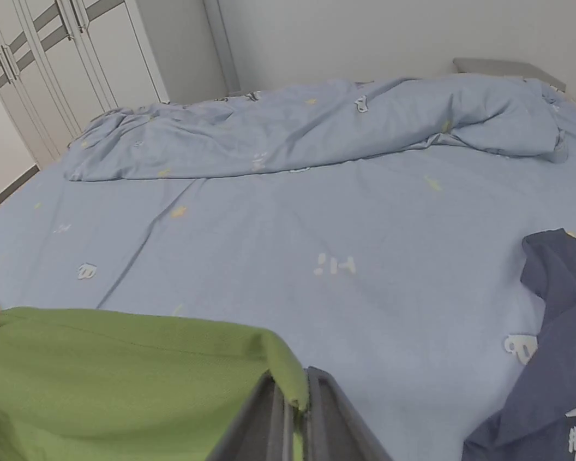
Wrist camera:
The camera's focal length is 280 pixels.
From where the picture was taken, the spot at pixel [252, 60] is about 135.9 centimetres away.
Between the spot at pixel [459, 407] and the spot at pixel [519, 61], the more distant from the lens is the spot at pixel [519, 61].
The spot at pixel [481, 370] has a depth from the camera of 20.7 centimetres.
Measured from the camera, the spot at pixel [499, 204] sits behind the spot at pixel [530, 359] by 16.7 centimetres.
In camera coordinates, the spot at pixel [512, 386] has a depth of 18.8 centimetres.
